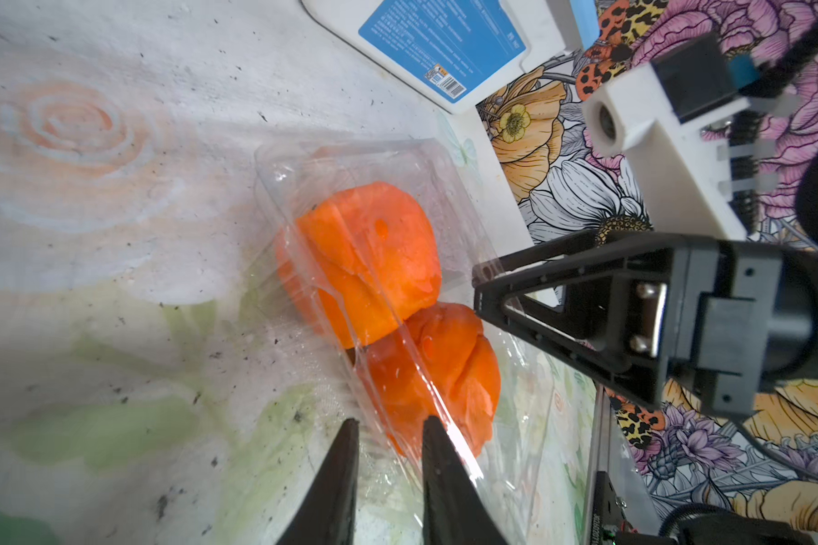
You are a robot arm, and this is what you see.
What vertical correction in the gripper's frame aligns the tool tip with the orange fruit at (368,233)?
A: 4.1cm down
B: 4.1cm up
B
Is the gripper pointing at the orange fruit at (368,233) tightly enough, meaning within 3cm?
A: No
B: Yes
A
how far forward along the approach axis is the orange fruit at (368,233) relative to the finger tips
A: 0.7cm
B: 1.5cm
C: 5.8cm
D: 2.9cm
C
